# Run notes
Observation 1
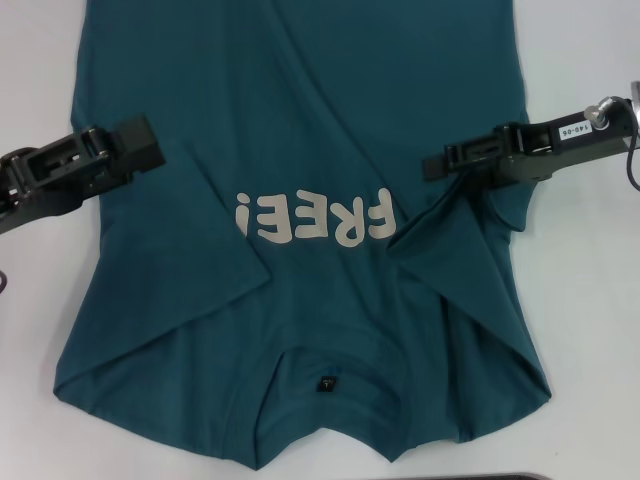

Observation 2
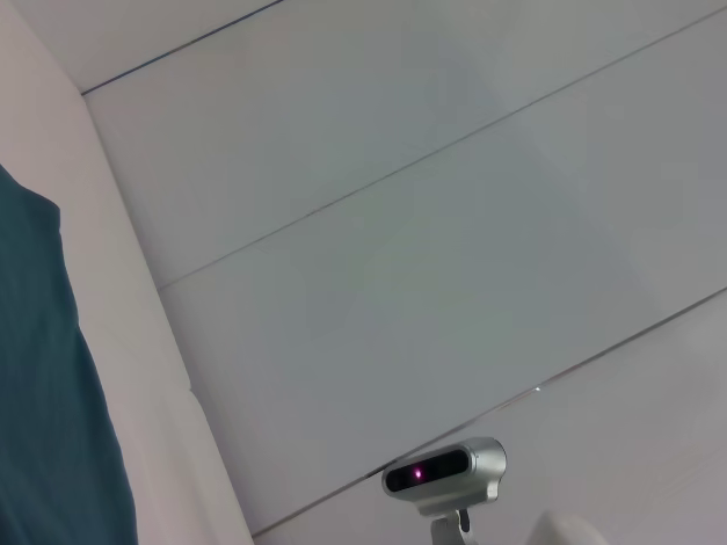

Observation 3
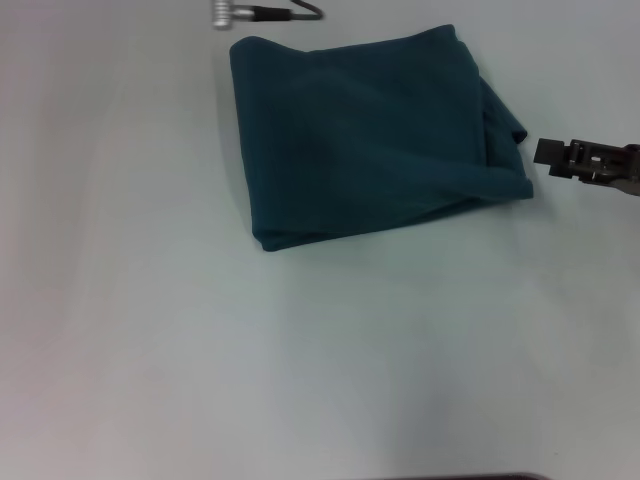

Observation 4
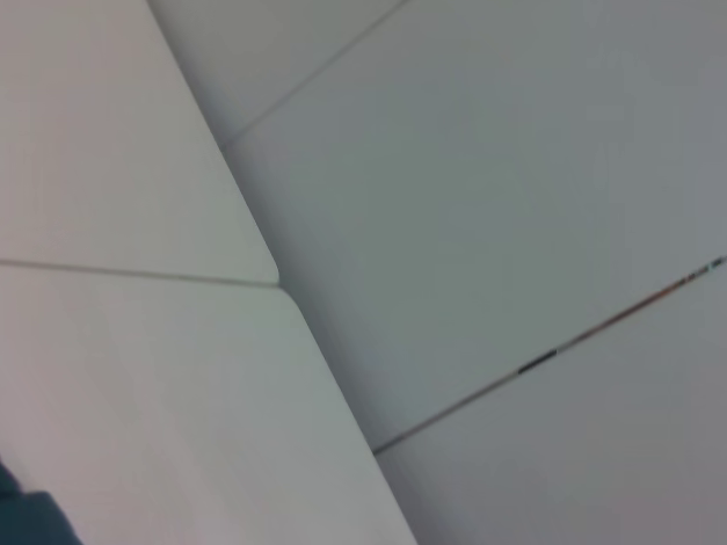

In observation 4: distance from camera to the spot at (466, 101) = 71.7 cm
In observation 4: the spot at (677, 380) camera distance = 64.5 cm
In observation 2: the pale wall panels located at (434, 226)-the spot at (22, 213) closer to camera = The spot at (22, 213)
